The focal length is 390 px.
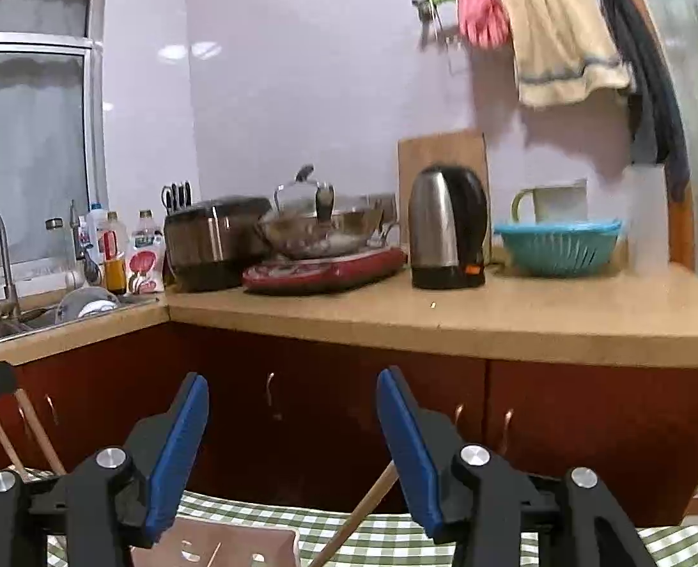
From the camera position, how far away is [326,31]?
1.129 m

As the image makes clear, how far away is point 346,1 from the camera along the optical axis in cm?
106.0

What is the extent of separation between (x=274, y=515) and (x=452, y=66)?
110.9 cm

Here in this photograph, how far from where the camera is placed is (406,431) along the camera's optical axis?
9.8 centimetres

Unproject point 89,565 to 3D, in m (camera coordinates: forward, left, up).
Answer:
(0.043, 0.042, -0.049)

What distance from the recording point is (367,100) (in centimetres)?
111.3

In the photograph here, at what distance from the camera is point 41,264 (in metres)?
1.111

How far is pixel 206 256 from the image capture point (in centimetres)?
96.4

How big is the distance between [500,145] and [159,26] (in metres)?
1.542

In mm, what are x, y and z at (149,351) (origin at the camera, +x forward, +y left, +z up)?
(827, 464, -162)

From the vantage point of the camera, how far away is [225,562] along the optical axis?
0.228 meters

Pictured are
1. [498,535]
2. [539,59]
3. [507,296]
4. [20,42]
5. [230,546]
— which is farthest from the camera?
[20,42]

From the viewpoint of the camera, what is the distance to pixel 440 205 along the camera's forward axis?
70.9 cm

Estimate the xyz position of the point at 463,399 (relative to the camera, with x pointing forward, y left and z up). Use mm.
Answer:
(524, -165, -162)

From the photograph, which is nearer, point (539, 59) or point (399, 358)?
point (399, 358)

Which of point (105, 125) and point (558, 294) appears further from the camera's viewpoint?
point (105, 125)

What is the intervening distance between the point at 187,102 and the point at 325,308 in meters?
1.388

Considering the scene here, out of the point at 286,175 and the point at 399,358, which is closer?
the point at 399,358

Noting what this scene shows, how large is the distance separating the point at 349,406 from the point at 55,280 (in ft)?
3.618

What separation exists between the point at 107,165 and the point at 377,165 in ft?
3.283

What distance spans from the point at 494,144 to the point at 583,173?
0.253m

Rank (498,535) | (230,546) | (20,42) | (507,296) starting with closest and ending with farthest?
(498,535) → (230,546) → (507,296) → (20,42)

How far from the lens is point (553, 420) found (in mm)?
453
